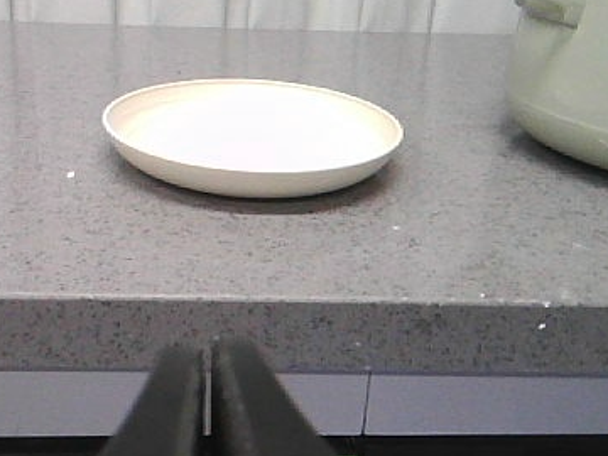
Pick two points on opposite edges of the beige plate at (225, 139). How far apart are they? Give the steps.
True size ≈ 18.5 cm
Endpoints: (108, 139), (402, 139)
Size in pixels = 402 − 108 = 294 px
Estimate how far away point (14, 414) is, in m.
0.422
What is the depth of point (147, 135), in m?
0.575
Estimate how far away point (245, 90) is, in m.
0.639
